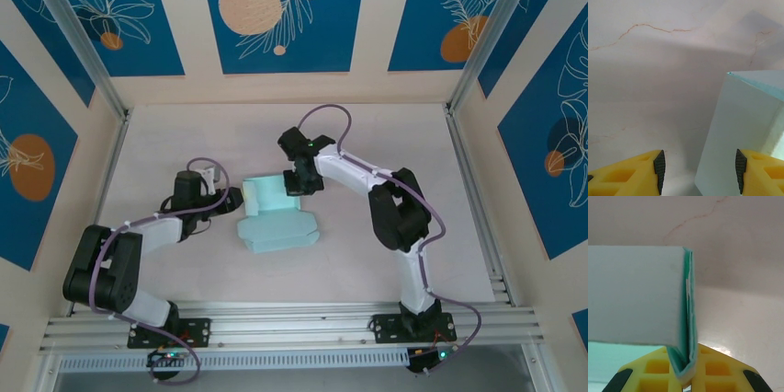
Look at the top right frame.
How far away does the spot at x=765, y=99 sit from the point where this was shot (centimeters)? Leave out the unit.
8.4
Which lies at a shorter distance from the camera: the spot at x=627, y=115 or the spot at x=700, y=127?
spot at x=627, y=115
Work out how far the spot at x=733, y=66 is from the camera's viewpoint. [centimeters] Leave out the unit.
23.4
Can you tell how much farther the camera is from the spot at x=749, y=9 than from the spot at x=693, y=119 (centimeters)? Leave out the unit.
13.2
the depth at the spot at x=607, y=73 (centimeters)? Leave out the unit.
14.0
How far is it from the spot at x=749, y=9 over to the spot at x=765, y=99 (centimeters)? Leave out the unit.
29.5
